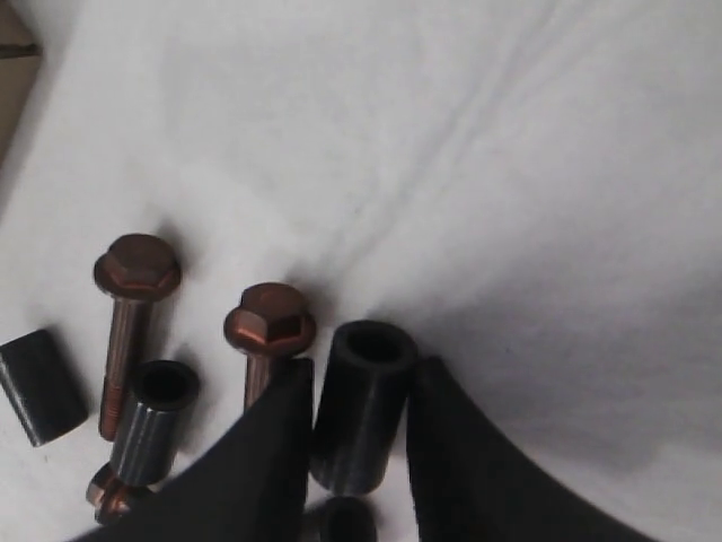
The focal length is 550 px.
<question>Which has the larger distance to the camera, pixel (172,251) or pixel (95,409)?</question>
<answer>pixel (95,409)</answer>
<question>Pick the farther one: pixel (143,318) or pixel (649,342).</question>
<answer>pixel (143,318)</answer>
<question>Work out how far pixel (124,94) is from the camera's viewpoint. (in cm)</question>
<answer>14.3</answer>
<question>the depth at pixel (155,223) (cm)?</question>
<answer>14.9</answer>
